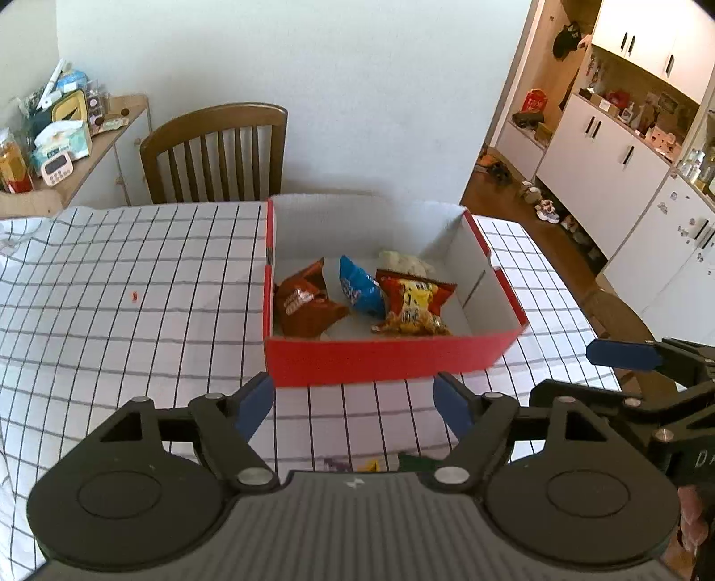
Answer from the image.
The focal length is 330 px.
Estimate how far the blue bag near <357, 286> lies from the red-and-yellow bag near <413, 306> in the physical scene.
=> 0.074 m
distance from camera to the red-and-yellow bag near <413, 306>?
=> 0.384 m
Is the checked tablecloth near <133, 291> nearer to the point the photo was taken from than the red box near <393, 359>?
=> No
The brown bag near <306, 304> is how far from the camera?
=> 0.373 m
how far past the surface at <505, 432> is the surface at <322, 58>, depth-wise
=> 0.795 m
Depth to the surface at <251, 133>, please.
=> 0.910 m
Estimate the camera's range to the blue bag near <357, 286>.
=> 0.411 m
